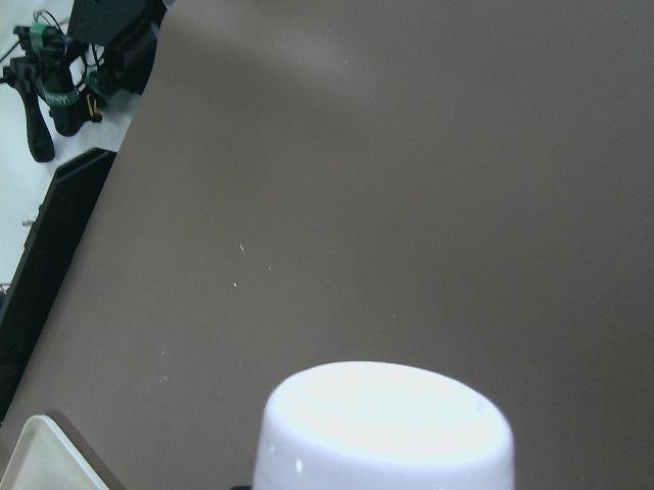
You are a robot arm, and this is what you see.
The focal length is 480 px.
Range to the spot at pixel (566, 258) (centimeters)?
around 33.9 centimeters
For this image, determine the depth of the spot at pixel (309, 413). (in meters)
around 0.129 meters
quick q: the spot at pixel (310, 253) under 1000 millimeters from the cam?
yes
